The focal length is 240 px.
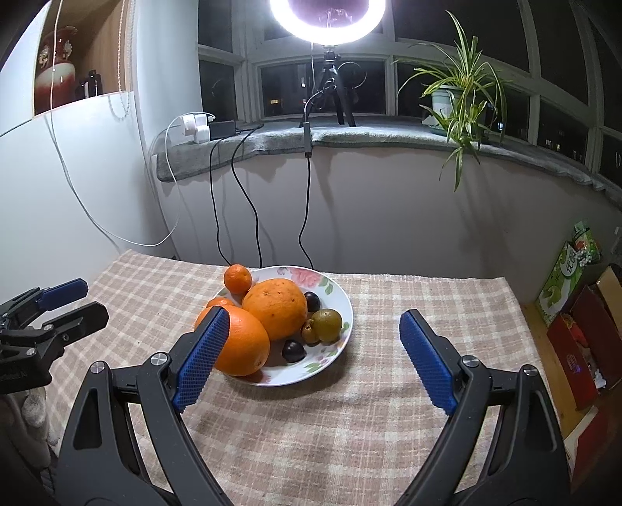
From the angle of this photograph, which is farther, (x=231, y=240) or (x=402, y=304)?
(x=231, y=240)

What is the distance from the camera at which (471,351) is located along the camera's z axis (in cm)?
22.2

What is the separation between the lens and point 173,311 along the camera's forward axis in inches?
12.17

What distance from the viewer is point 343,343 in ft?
0.733

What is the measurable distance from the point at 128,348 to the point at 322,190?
1.490ft

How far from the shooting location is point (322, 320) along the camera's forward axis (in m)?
0.229

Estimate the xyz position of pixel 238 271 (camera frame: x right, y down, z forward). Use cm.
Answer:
(-9.3, 3.2, 28.8)

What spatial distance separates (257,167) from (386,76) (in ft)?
2.942

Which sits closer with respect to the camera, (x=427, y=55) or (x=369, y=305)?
(x=369, y=305)

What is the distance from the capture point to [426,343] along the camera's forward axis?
83 mm

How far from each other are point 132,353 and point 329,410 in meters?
0.269

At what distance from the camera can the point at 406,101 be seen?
0.934m

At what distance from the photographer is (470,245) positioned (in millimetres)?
478

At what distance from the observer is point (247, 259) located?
24.56 inches

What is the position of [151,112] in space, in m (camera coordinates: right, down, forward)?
(-0.445, -0.367, 0.473)

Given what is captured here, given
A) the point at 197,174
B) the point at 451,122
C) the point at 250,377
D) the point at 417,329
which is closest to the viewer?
the point at 417,329

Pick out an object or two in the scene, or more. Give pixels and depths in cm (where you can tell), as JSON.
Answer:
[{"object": "green-brown fruit", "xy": [327, 325], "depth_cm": 22.7}, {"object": "ring light", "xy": [327, 19]}, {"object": "white flowered plate", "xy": [339, 299], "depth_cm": 28.3}, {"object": "green bag", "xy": [563, 280]}, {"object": "potted plant", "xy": [459, 97]}, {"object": "checked cloth", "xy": [427, 295], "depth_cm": 31.1}]

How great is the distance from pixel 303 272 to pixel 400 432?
0.771 feet
